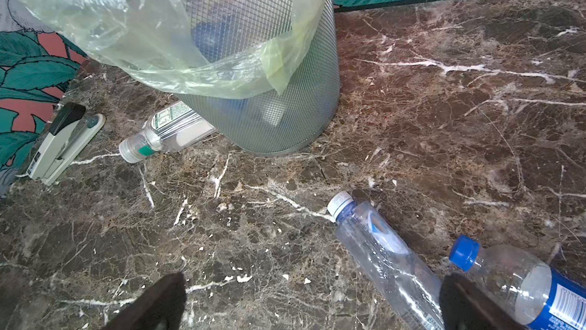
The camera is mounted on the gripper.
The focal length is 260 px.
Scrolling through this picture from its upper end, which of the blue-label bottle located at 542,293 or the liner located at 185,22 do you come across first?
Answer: the liner
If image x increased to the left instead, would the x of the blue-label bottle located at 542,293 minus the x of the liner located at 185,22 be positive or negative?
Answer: negative
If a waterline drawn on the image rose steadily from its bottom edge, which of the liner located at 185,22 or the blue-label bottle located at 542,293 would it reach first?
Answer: the blue-label bottle
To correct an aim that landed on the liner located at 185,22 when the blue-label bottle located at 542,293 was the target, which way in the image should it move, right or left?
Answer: right
